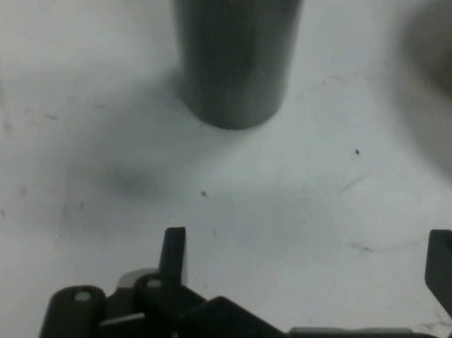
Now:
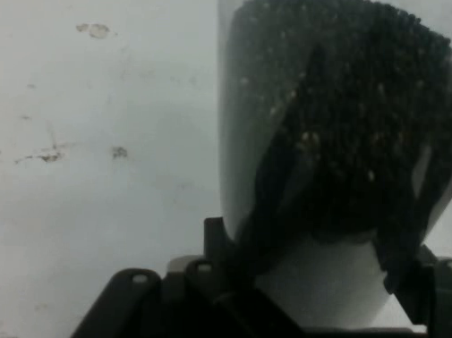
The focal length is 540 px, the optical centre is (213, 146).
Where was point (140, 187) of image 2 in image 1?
[144, 20]
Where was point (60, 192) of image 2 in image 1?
[84, 21]
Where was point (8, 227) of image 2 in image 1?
[47, 44]
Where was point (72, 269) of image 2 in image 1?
[94, 74]
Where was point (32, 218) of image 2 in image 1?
[64, 38]
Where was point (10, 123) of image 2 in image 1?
out of view
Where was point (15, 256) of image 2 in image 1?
[53, 63]
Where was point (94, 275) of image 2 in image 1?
[109, 79]
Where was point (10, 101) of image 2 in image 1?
out of view
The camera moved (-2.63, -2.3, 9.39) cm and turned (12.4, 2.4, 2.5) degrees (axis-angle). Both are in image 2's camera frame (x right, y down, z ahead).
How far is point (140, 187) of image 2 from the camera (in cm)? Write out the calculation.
Same point in image 1: (144, 20)
Lens distortion: small
Without the rotation = (144, 20) rotated by (-12.4, -2.4, -2.5) degrees = (120, 142)
Disparity in y = 142 - 187 = -45 px
Pixels from centre = 142 - 146 = -4 px
Depth = (focal length × move down - pixels from centre × move ahead) / disparity = (540 × (-2.3) - (-4) × 9.39) / (-45) = (-1242 - (-37.56)) / (-45) = -1204.44 / (-45) = 26.8 cm
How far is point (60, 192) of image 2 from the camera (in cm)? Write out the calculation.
Same point in image 1: (84, 21)
Lens distortion: small
Without the rotation = (84, 21) rotated by (-12.4, -2.4, -2.5) degrees = (61, 145)
Disparity in y = 145 - 192 = -47 px
Pixels from centre = 145 - 146 = -1 px
Depth = (focal length × move down - pixels from centre × move ahead) / disparity = (540 × (-2.3) - (-1) × 9.39) / (-47) = (-1242 - (-9.39)) / (-47) = -1232.61 / (-47) = 26.2 cm
